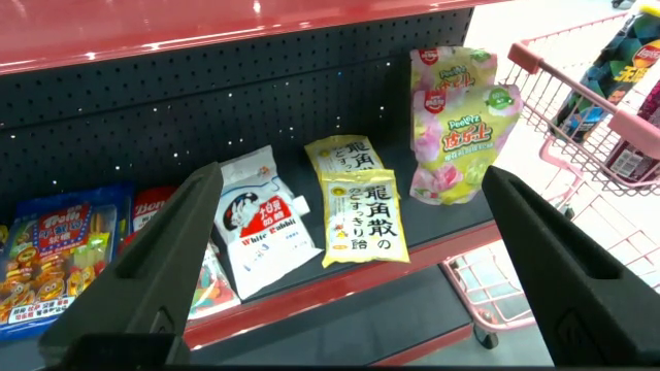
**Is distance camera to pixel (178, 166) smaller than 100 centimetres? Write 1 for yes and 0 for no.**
1

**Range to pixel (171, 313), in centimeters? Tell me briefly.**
Roughly 8.6 centimetres.

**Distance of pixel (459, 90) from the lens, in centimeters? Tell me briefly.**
It's roughly 51.1 centimetres from the lens.

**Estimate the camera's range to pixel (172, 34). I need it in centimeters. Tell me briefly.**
Depth: 19.1 centimetres.

